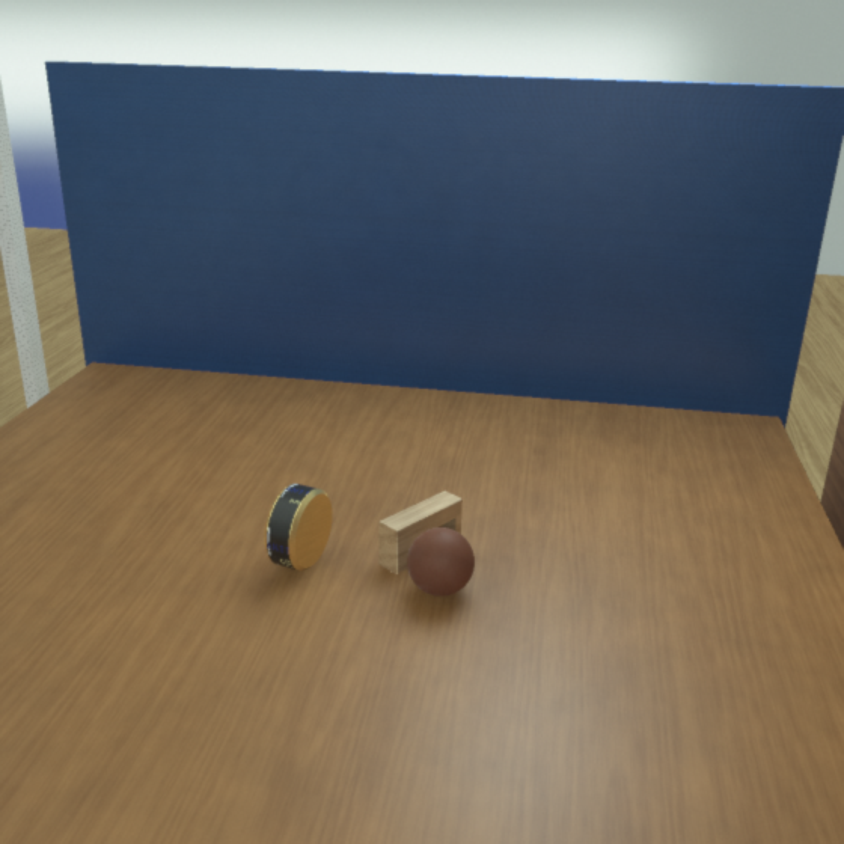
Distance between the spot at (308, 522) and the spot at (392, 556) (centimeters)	9.4 cm
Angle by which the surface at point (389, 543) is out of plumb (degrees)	0 degrees
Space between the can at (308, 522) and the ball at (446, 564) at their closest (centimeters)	10.0 cm
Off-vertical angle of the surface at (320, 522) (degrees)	0 degrees
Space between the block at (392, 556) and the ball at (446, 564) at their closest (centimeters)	1.7 cm
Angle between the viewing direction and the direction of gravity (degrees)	66 degrees
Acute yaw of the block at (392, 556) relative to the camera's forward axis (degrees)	44 degrees
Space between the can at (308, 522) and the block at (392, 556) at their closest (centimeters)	5.8 cm
